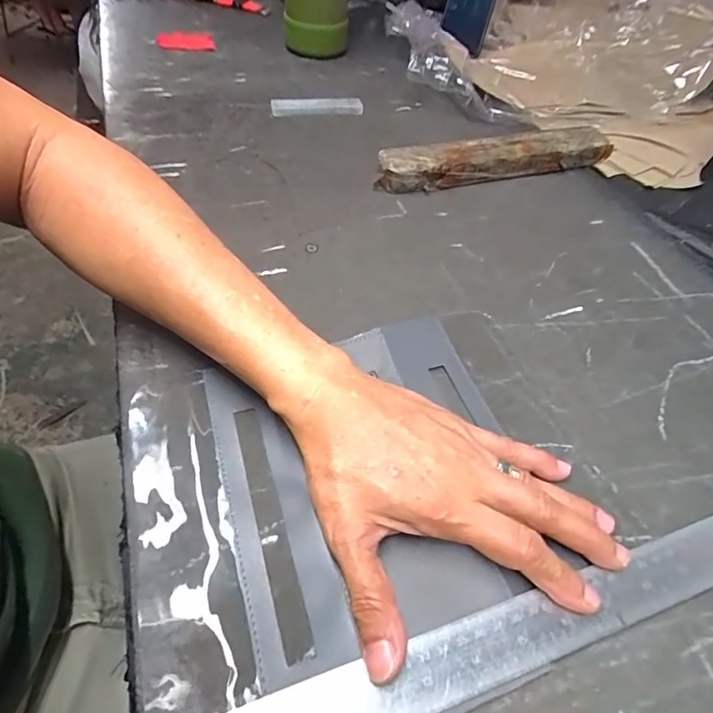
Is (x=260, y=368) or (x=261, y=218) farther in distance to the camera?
(x=261, y=218)

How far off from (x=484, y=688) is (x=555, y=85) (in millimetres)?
833

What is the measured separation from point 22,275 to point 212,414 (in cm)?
171.0

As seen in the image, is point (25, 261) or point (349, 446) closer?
point (349, 446)

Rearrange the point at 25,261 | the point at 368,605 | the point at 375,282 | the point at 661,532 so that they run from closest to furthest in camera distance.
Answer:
the point at 368,605, the point at 661,532, the point at 375,282, the point at 25,261

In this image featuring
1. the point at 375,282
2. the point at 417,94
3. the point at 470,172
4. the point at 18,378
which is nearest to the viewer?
the point at 375,282

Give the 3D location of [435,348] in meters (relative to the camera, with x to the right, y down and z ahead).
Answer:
(0.056, -0.006, 0.340)

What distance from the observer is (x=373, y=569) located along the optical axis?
226 millimetres

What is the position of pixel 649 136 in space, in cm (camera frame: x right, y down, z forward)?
(39.9, -30.1, 64.7)

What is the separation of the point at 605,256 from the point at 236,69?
562 mm

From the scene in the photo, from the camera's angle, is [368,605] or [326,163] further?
[326,163]

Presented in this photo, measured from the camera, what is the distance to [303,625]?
0.228 metres

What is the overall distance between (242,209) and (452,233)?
202mm

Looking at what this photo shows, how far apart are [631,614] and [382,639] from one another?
13.1 cm

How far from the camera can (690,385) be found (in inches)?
13.66

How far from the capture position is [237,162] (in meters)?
0.498

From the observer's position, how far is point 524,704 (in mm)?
214

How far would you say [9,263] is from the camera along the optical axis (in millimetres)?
1680

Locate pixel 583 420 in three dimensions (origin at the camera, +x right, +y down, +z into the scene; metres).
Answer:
(0.154, 0.044, 0.323)

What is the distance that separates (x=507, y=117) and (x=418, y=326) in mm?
420

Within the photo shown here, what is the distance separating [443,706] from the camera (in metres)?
0.209

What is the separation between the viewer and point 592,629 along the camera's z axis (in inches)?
9.21

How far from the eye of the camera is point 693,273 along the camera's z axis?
43.8cm
